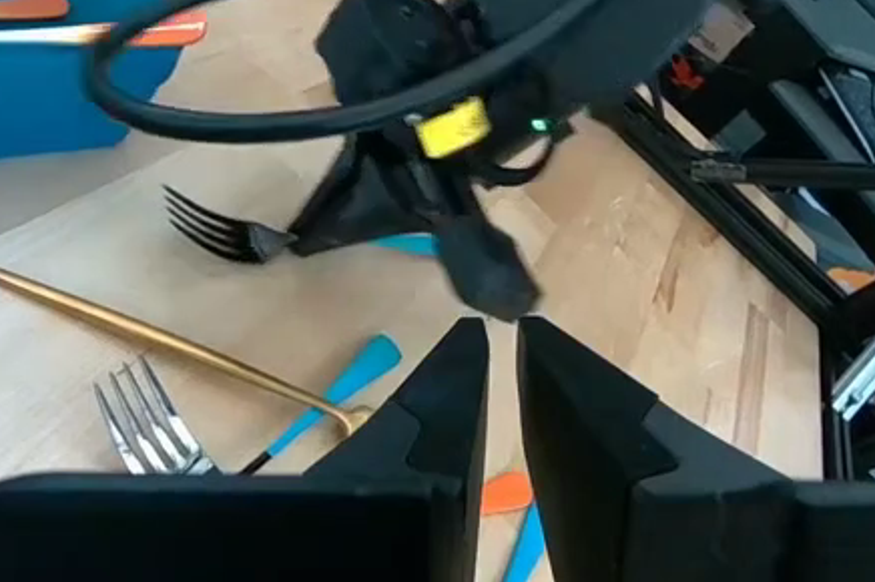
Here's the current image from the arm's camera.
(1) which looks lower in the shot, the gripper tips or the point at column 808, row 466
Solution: In the shot, the point at column 808, row 466 appears lower than the gripper tips.
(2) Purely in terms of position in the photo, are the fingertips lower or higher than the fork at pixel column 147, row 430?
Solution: The fingertips are higher in the photo.
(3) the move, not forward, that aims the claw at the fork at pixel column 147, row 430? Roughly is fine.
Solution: Shift 121mm left and 101mm down.
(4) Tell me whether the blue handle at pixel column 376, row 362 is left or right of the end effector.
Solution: Looks like left.
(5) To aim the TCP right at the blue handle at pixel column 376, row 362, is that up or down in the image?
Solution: Down in the wrist-cam view.
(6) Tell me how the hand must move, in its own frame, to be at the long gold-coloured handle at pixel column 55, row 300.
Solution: You'd move 160mm left, 57mm down and 131mm forward.
